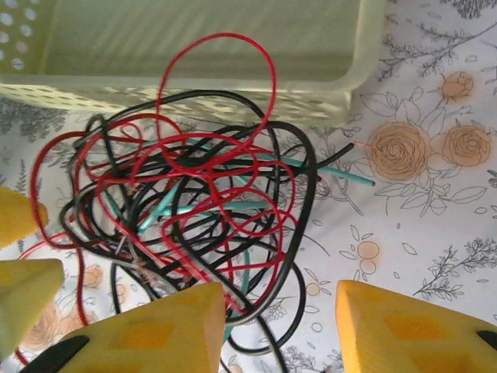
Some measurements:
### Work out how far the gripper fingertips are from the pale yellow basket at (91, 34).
288 mm

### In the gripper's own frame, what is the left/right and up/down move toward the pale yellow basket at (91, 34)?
left 156 mm, up 58 mm

